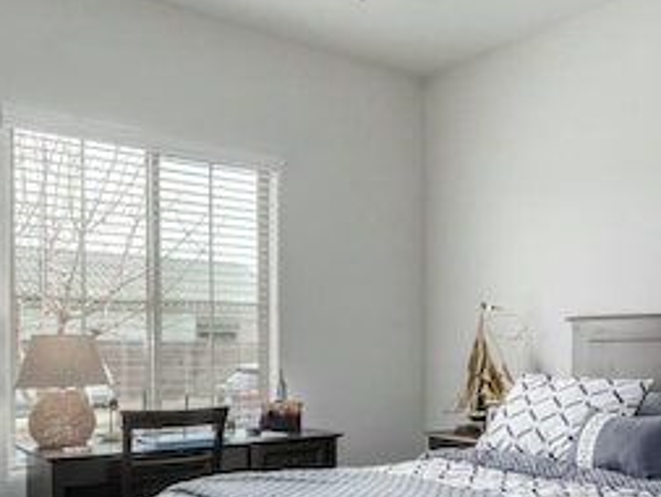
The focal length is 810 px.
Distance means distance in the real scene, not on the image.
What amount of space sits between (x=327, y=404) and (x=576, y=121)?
82.7 inches

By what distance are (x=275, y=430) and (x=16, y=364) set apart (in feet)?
3.92

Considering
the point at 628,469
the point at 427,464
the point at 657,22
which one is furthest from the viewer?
the point at 657,22

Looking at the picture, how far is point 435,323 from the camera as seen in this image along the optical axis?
5.07 meters

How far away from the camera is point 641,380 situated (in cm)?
334

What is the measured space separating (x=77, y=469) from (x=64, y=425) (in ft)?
0.89

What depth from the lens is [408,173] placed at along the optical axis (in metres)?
5.21

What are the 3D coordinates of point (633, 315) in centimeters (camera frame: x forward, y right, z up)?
(369, 146, -31)

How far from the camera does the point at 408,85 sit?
527cm

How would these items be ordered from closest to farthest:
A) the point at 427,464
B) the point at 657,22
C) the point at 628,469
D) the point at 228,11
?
the point at 628,469, the point at 427,464, the point at 657,22, the point at 228,11

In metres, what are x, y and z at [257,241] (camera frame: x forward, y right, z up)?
(4.65, -0.38, 0.02)

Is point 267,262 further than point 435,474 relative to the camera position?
Yes

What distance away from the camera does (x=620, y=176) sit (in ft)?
12.8

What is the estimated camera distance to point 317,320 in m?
4.72

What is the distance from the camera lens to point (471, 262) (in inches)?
190

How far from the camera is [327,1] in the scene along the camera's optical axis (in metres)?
4.26

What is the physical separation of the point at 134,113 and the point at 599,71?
2309 millimetres

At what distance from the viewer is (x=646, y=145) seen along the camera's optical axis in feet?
12.4

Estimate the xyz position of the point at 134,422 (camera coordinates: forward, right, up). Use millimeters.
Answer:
(3386, -773, -714)

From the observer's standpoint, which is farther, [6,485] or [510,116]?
[510,116]

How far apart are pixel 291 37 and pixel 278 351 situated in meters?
1.73

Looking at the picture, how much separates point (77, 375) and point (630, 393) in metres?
2.33
